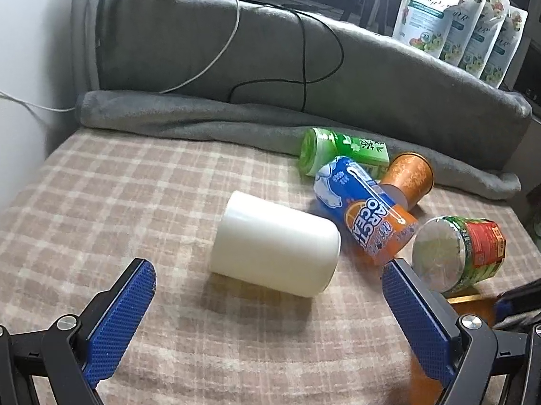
Between the plaid blanket located at (227, 366) and the orange cup located at (407, 181), the one closer to the camera is the plaid blanket.
The real-world width of the white cup located at (267, 244) is close to 6.8 cm.
The white cup located at (267, 244) appears at a camera distance of 22.0 cm.
The green can located at (320, 147) sits 37.1 cm from the camera.
